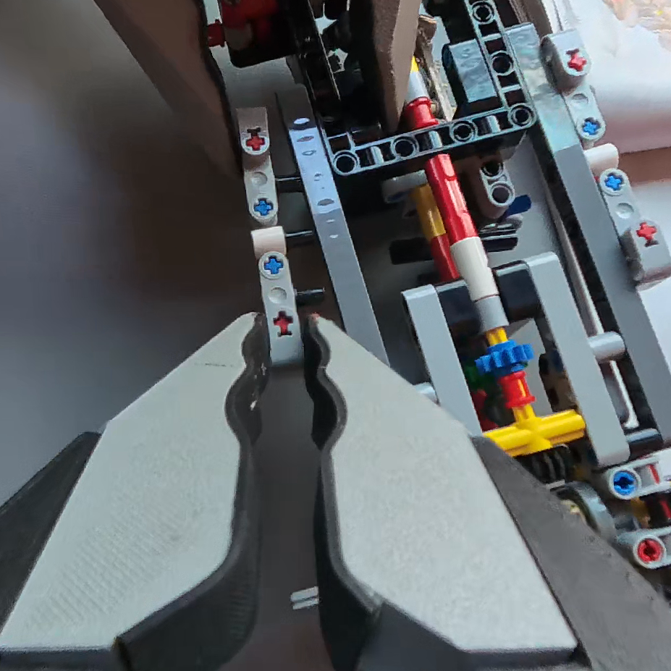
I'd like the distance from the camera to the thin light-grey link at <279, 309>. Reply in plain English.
5.7 inches, roughly.
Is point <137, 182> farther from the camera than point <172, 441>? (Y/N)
Y.
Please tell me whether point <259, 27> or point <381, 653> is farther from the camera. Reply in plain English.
Point <259, 27> is further away.
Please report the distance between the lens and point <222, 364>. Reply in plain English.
Depth: 4.4 inches.
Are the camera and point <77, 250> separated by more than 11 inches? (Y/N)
N.
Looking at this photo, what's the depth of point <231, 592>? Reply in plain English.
Close to 2.7 inches.
